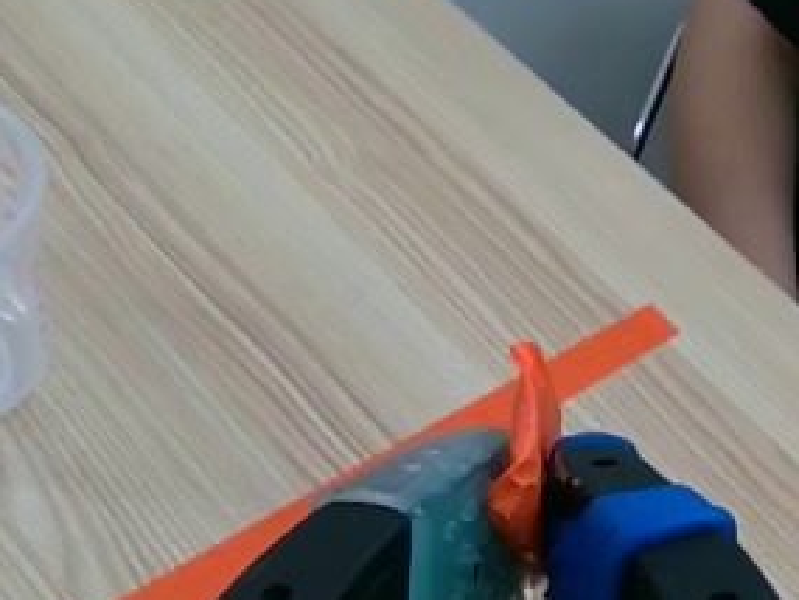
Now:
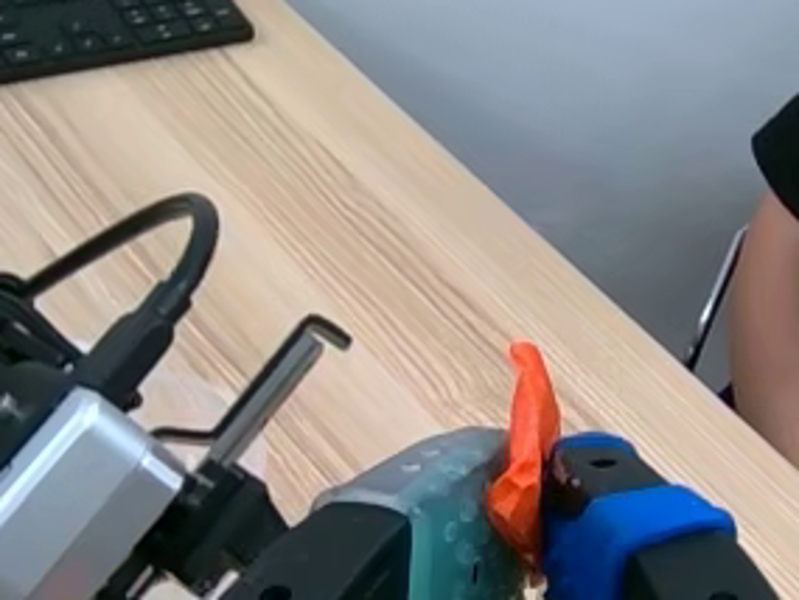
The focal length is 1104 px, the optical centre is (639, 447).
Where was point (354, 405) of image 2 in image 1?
[200, 165]
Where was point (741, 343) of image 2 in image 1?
[684, 135]
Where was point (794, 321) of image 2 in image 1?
[744, 113]
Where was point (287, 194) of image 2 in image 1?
out of view
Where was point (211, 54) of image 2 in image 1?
out of view
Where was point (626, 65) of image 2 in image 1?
out of view
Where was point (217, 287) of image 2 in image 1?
[34, 33]
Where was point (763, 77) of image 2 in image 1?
out of view
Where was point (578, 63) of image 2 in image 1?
out of view
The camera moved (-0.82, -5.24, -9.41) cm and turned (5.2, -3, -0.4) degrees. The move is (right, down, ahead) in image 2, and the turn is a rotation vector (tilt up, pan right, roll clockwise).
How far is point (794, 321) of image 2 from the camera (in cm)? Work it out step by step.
In image 1: (744, 113)
Lens distortion: small
With the camera's turn undone = (744, 113) rotated by (-5.2, 3, 0.4) degrees = (802, 219)
Shift in y = 219 − 321 = -102 px
Pixels from centre = 219 − 447 = -228 px
Depth = (focal length × move down − pixels from centre × move ahead) ÷ shift = (1104 × (-5.24) − (-228) × (-9.41)) ÷ (-102) = (-5784.96 − 2145.48) ÷ (-102) = -7930.44 ÷ (-102) = 77.7 cm
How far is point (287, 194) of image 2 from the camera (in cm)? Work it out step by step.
In image 1: out of view, so can't triangulate
Depth by eye ≈ 67.3 cm
